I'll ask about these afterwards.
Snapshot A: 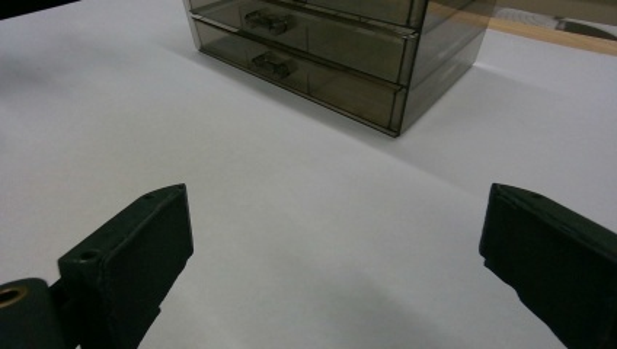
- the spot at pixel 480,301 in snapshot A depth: 5.3 in
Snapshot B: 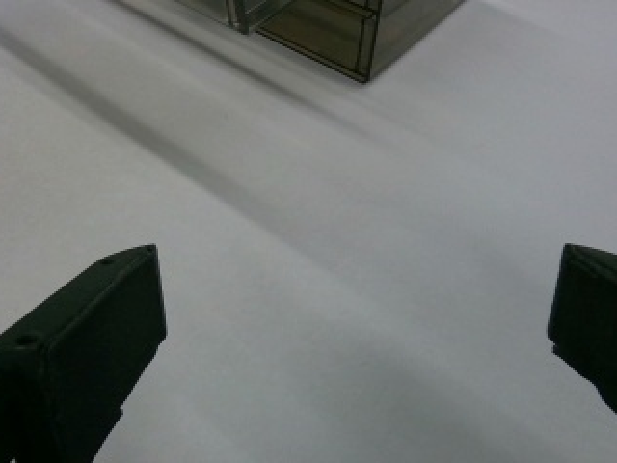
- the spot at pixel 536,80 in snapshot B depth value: 9.1 in
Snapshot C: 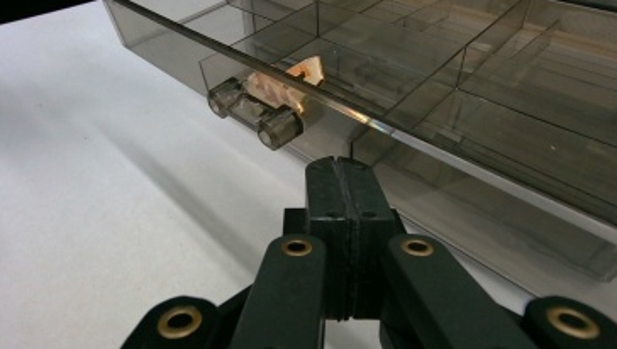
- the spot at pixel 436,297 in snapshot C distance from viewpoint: 2.3 in
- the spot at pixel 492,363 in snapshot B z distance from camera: 5.4 in
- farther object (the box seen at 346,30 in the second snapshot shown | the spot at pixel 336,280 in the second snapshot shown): the box seen at 346,30 in the second snapshot shown
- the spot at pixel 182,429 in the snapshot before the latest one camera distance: 4.9 in
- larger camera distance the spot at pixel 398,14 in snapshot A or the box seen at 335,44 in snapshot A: the box seen at 335,44 in snapshot A
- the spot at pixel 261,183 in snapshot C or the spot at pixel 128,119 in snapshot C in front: the spot at pixel 261,183 in snapshot C
